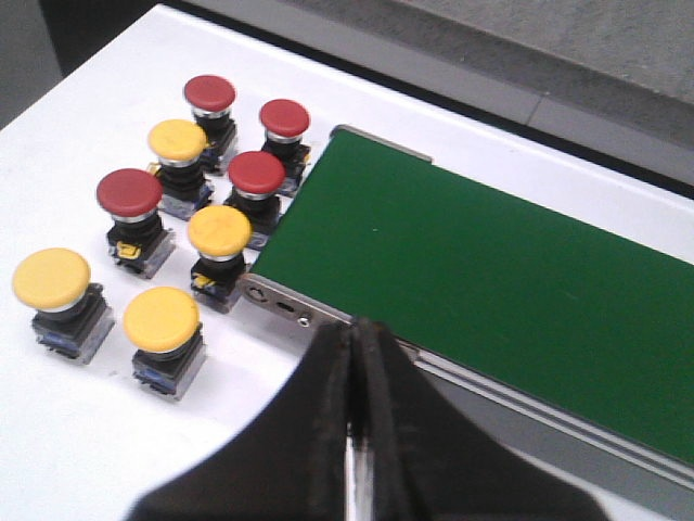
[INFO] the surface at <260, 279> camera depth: 313 millimetres
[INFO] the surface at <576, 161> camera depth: 532 millimetres
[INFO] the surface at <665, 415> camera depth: 305 millimetres
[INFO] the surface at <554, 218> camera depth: 384 millimetres
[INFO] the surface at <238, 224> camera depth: 330 millimetres
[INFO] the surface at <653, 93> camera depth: 467 millimetres
